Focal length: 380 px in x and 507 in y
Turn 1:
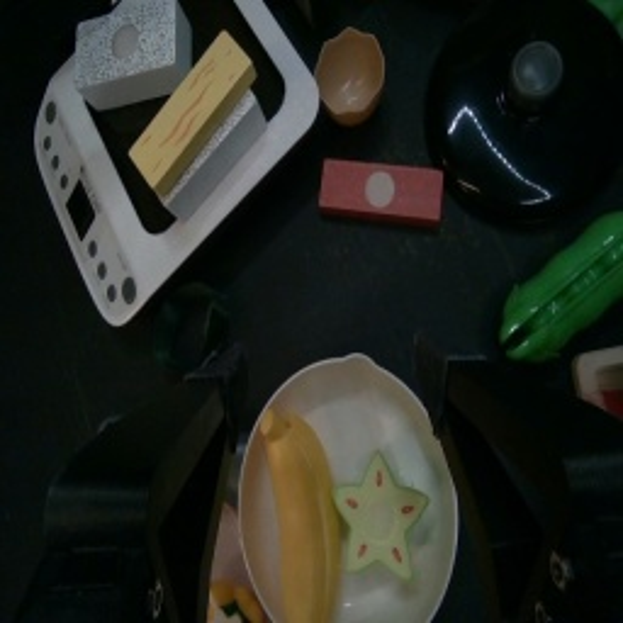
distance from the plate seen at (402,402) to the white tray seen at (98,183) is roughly 22.3cm
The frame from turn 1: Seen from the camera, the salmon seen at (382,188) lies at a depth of 23.8cm.
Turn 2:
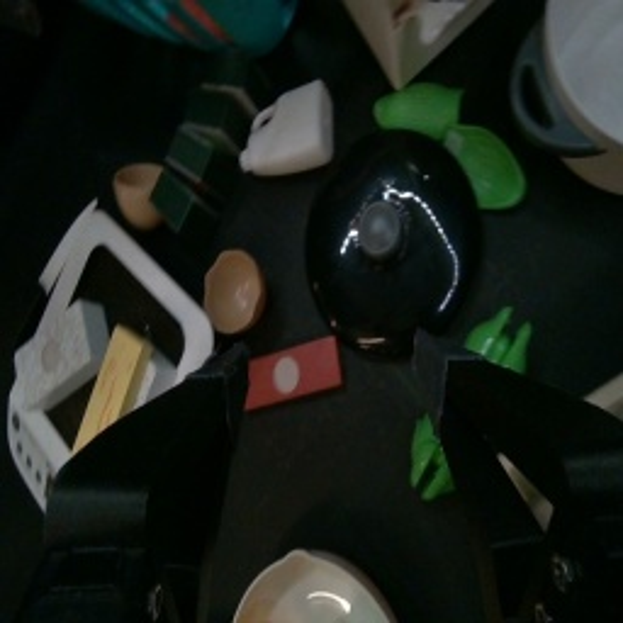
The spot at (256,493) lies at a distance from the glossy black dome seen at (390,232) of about 16.2cm.
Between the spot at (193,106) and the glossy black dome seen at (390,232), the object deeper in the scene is the spot at (193,106).
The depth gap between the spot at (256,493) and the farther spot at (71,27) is 13.7cm.
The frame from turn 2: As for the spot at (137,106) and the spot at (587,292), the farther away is the spot at (137,106).
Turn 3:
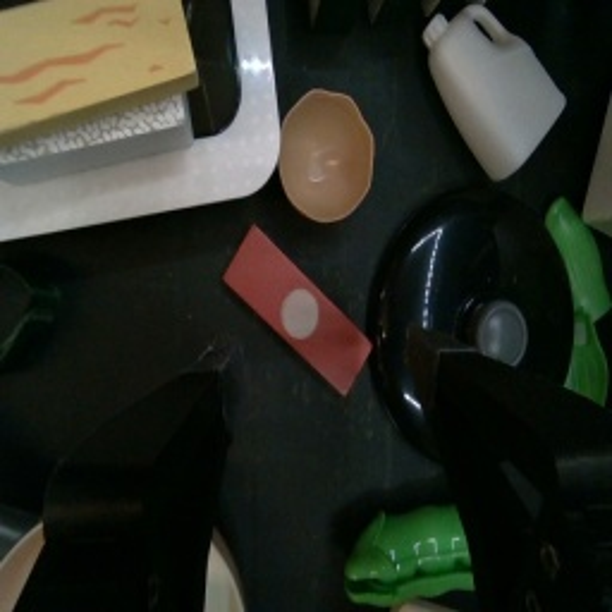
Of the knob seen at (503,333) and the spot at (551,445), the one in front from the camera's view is the spot at (551,445).
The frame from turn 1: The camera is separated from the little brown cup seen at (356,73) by 24.6cm.
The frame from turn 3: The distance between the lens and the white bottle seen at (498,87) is 17.8cm.
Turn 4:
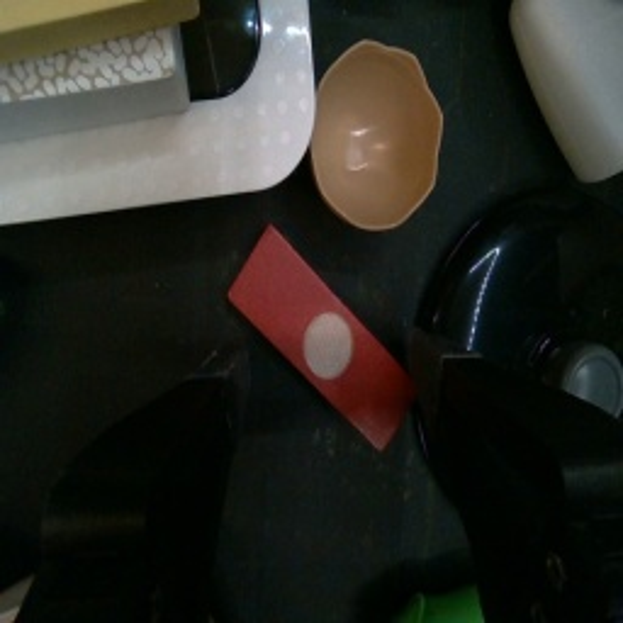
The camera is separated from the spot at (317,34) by 13.9cm.
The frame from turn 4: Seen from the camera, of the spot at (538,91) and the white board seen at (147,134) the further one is the spot at (538,91).
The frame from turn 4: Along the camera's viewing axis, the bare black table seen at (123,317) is 13.7cm out.
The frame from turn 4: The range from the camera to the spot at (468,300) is 14.6cm.
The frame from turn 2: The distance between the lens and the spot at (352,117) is 27.4cm.
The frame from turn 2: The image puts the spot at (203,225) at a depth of 28.9cm.
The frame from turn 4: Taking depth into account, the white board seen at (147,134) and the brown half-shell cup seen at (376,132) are 7.3cm apart.
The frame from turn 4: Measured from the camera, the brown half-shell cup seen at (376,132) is 13.2cm away.
